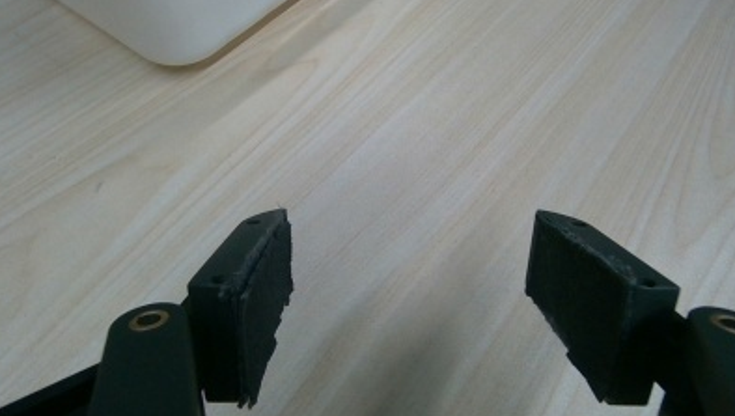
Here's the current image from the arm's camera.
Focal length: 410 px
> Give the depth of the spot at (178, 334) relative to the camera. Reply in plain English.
Relative to the camera, the spot at (178, 334) sits at a depth of 6.4 centimetres.
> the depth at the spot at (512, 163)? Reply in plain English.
The estimated depth of the spot at (512, 163) from the camera is 16.0 centimetres.
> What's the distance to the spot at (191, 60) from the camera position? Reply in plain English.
The range from the camera to the spot at (191, 60) is 17.5 centimetres.
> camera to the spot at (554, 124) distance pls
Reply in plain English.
The spot at (554, 124) appears at a camera distance of 16.9 centimetres.
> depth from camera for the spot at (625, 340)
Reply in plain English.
The image puts the spot at (625, 340) at a depth of 6.7 centimetres.
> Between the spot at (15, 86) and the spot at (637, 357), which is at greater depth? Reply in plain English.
Out of the spot at (15, 86) and the spot at (637, 357), the one further from the camera is the spot at (15, 86).
